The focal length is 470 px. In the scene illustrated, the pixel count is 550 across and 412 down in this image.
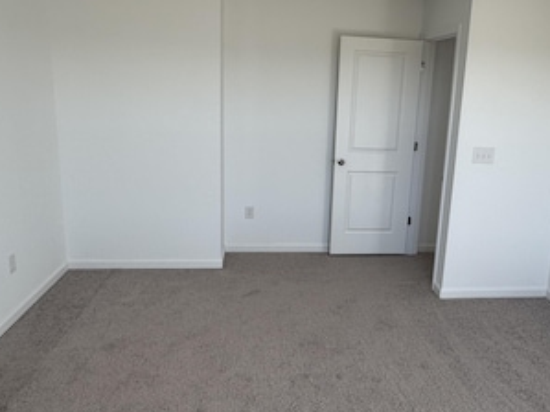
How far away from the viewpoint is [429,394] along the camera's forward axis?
2.48 metres

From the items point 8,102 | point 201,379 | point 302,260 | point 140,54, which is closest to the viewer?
point 201,379

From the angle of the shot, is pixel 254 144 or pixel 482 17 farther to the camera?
pixel 254 144

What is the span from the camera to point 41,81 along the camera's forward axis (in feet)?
11.6

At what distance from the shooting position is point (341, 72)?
403 centimetres

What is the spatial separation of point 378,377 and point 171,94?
2.56 metres

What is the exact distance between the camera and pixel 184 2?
3585 millimetres

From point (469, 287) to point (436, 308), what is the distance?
0.37 meters

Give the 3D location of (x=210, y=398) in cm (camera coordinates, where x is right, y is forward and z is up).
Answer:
(-31, 249, -97)

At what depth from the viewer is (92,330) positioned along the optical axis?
3.17m

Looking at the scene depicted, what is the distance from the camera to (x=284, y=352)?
2.90 metres

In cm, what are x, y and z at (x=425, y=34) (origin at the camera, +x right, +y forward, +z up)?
(134, 396, 151)

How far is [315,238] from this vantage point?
15.1ft

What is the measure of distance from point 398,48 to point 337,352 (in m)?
2.61

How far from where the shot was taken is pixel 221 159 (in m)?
3.96

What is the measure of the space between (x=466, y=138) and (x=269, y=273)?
1.95 meters

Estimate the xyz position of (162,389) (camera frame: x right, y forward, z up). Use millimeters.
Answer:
(-561, 2580, -948)

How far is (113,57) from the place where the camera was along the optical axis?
3701mm

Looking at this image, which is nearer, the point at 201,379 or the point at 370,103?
the point at 201,379

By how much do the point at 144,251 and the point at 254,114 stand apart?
1.51m

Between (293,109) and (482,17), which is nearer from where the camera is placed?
(482,17)

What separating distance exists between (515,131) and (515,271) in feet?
3.65

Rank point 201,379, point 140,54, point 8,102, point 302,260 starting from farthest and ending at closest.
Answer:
point 302,260
point 140,54
point 8,102
point 201,379
